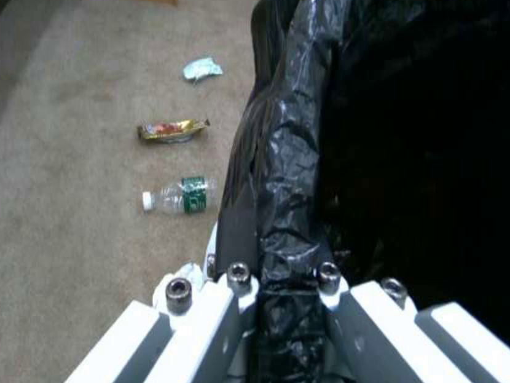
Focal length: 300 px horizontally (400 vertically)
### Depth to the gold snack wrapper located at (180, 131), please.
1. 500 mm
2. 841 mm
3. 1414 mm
2.

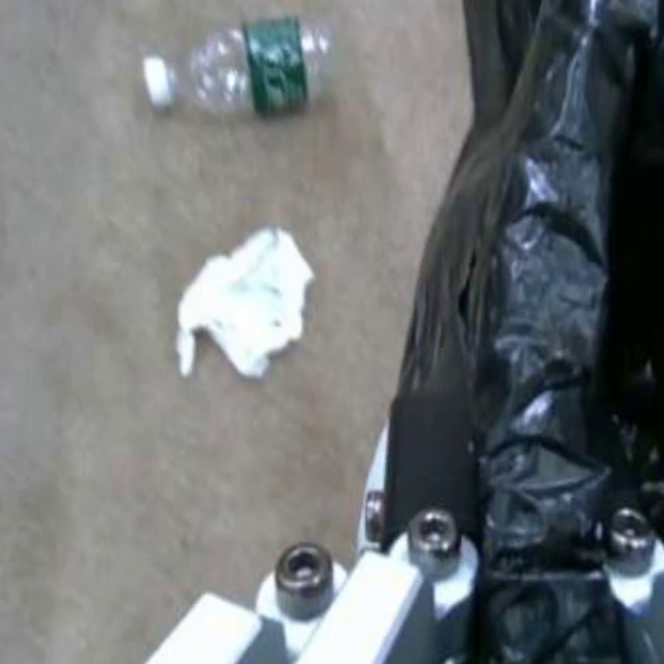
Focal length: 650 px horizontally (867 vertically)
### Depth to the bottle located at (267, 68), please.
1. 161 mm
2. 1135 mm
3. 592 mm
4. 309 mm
3.

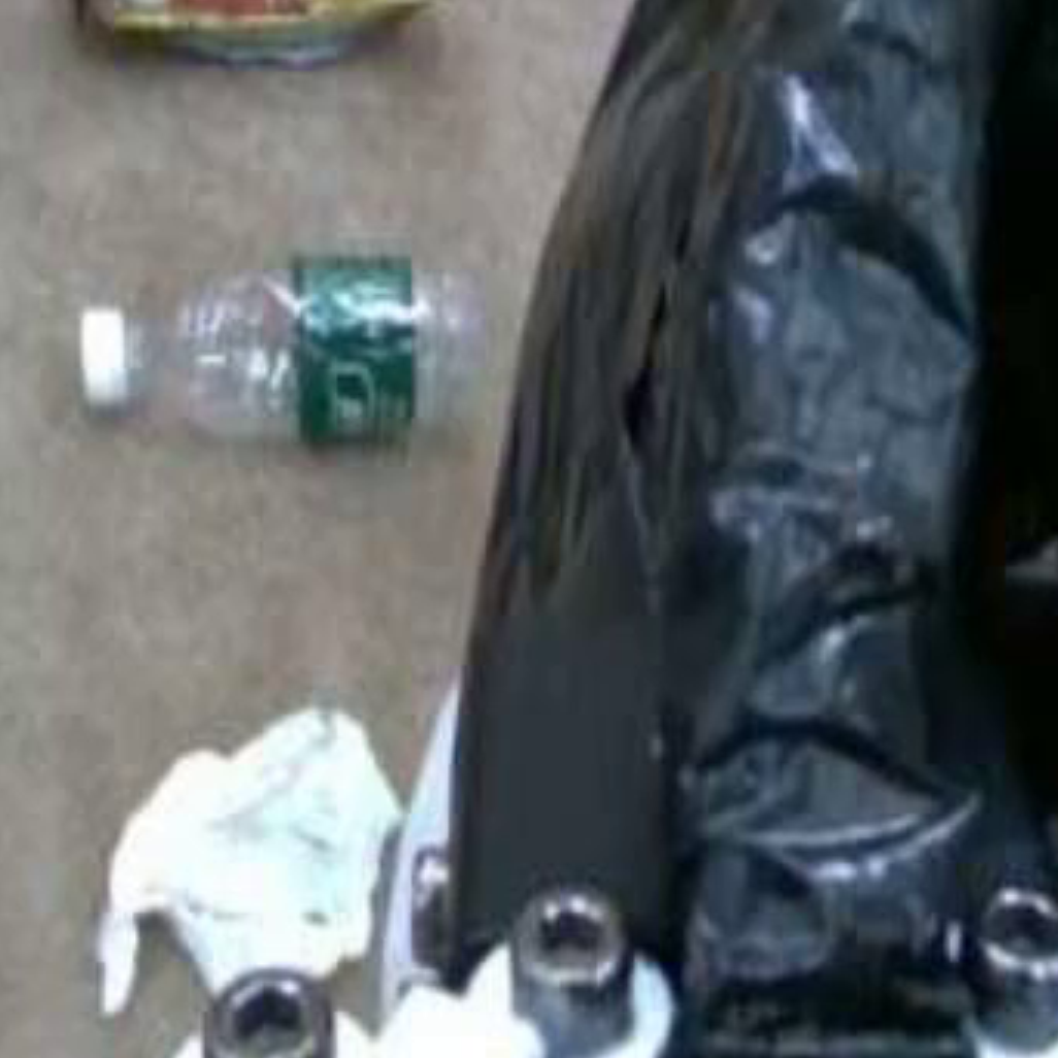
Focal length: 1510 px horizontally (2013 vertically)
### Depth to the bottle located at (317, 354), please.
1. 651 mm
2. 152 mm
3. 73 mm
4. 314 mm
1.

